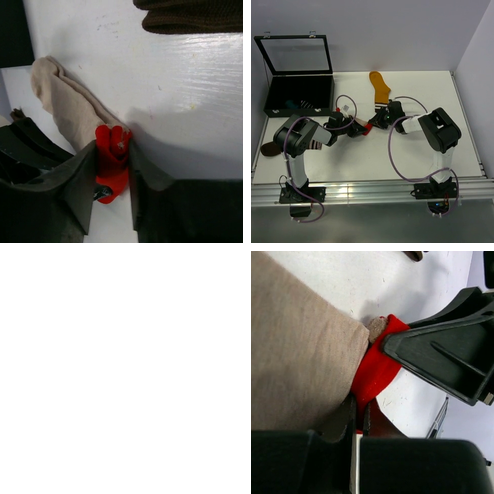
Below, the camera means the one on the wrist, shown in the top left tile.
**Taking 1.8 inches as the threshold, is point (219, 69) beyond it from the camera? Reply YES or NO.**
YES.

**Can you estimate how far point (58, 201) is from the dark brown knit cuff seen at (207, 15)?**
84 millimetres.

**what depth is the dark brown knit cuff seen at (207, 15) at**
76 millimetres.

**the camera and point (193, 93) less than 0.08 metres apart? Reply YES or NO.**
NO.

